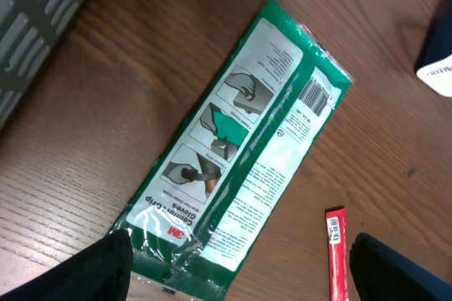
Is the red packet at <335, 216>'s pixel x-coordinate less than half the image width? No.
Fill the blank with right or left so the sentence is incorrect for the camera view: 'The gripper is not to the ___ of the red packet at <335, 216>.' Left.
